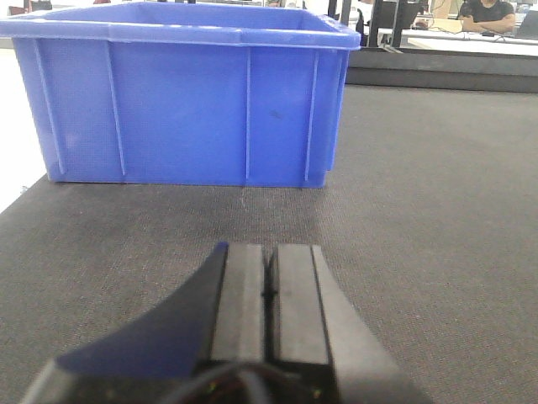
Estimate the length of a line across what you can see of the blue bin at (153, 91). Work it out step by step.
Physical size ≈ 31.4 cm
Opposite edges: (25, 89), (342, 96)
Apparent size = sqrt((342 - 25)^2 + (96 - 89)^2) = 317 px
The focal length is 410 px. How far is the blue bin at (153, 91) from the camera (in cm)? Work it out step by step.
Distance from the camera = focal length * physical size / apparent size = 410 * 31.4 / 317 = 40.6 cm
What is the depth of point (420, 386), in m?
0.238
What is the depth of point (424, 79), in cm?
100.3
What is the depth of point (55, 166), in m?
0.450
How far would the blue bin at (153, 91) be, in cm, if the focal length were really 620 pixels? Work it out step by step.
Distance from the camera = focal length * physical size / apparent size = 620 * 31.4 / 317 = 61.4 cm
